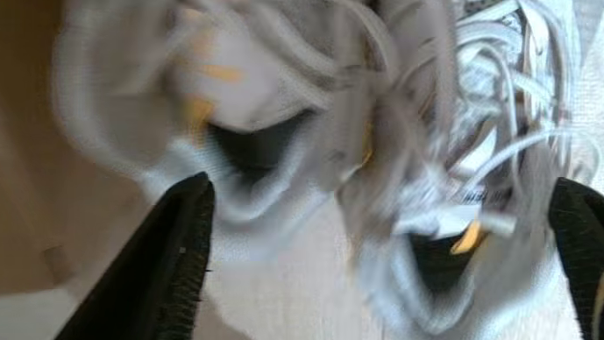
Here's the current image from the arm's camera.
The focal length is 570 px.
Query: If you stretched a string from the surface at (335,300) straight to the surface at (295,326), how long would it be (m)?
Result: 0.039 meters
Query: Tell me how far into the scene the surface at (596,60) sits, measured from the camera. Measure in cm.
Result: 29.2 centimeters
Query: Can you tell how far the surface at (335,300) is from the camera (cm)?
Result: 39.1 centimeters
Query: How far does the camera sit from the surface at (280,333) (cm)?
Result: 41.1 centimeters
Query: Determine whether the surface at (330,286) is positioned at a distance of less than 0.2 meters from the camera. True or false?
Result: false
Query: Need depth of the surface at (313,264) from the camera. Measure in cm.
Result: 37.6 centimeters
